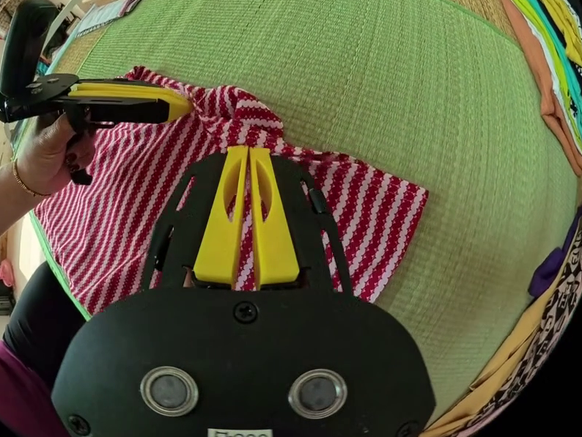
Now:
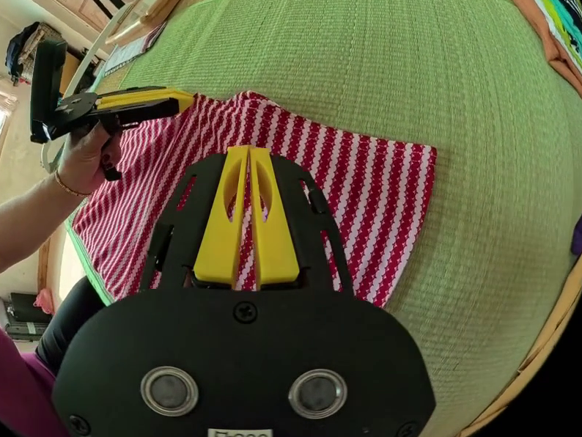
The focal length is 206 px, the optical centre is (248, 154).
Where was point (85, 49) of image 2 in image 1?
[61, 5]
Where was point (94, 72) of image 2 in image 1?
[67, 30]
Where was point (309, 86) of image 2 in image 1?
[305, 89]
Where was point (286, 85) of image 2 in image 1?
[279, 83]
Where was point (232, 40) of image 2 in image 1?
[223, 19]
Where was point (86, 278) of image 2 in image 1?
[47, 266]
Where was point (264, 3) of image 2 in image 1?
out of view
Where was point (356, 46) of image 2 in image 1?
[360, 55]
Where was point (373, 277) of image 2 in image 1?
hidden
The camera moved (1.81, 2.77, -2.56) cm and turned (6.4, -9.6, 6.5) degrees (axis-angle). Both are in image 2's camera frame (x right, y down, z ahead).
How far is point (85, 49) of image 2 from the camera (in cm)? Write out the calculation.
Same point in image 1: (61, 5)
Lens distortion: too large to triangulate
Depth by eye ≈ 157.8 cm
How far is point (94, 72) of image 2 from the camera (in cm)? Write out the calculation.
Same point in image 1: (67, 30)
Lens distortion: too large to triangulate
Depth by eye ≈ 173.0 cm
